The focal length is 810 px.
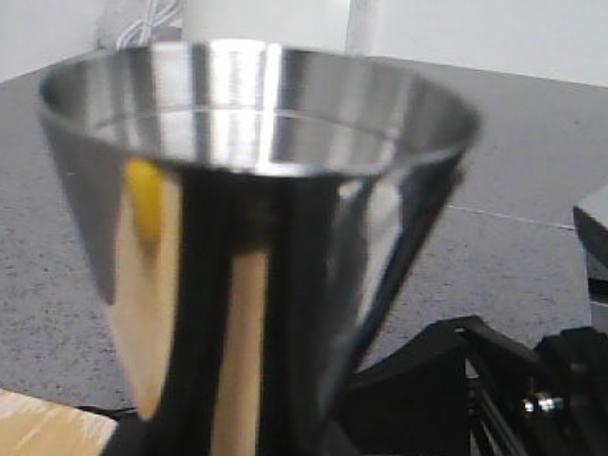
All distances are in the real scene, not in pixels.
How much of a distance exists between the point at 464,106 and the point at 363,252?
0.028m

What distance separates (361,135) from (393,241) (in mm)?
35

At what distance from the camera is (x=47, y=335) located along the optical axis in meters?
0.447

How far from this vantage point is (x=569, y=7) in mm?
1151

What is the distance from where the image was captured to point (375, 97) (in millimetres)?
109

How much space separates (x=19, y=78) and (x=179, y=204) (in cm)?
92.3

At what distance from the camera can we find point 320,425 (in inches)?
3.68

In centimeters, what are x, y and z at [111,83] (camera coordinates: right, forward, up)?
(-2.4, 10.0, 1.8)

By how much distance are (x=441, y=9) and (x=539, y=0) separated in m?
0.128

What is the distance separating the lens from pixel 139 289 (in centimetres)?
7.8

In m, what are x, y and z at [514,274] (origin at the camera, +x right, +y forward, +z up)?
(0.148, 0.595, -0.033)

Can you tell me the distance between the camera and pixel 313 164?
11.2 cm

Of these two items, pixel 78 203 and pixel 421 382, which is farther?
pixel 421 382

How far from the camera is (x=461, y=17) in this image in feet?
3.893

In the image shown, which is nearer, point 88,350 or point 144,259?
point 144,259

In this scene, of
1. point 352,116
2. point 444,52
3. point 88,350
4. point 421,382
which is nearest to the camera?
point 352,116

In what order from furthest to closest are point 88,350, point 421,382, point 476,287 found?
point 476,287 → point 88,350 → point 421,382

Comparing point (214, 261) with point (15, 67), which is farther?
point (15, 67)

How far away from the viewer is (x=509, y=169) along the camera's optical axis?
80.7cm

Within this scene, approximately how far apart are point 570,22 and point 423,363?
96.8 centimetres

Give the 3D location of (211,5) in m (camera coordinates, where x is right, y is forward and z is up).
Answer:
(-0.102, 0.892, 0.242)

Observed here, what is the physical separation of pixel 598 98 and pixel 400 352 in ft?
2.949

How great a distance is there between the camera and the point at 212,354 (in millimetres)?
80
